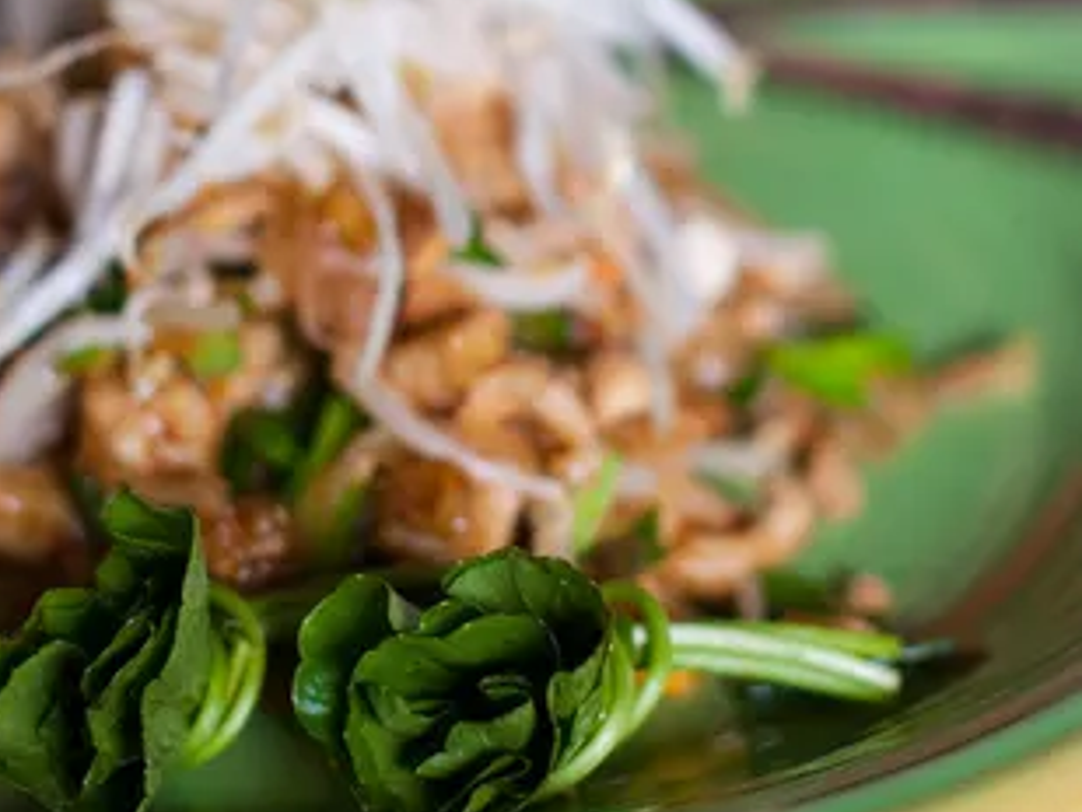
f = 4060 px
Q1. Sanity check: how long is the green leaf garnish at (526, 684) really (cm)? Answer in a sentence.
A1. In real life, the green leaf garnish at (526, 684) is about 7.6 cm long.

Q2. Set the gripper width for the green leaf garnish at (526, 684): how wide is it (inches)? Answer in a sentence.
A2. Edge to edge, the green leaf garnish at (526, 684) spans 1.2 in.

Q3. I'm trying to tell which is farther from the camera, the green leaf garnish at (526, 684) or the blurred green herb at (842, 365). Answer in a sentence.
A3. Comparing the blurred green herb at (842, 365) and the green leaf garnish at (526, 684), the more distant object is the blurred green herb.

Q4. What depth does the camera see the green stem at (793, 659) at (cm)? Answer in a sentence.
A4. In camera coordinates, the green stem at (793, 659) has a depth of 54.1 cm.

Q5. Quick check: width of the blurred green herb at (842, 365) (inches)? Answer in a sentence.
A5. The width of the blurred green herb at (842, 365) is 0.4 in.

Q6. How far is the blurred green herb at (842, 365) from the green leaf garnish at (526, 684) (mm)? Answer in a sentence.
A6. The real-world distance between the blurred green herb at (842, 365) and the green leaf garnish at (526, 684) is approximately 130 mm.

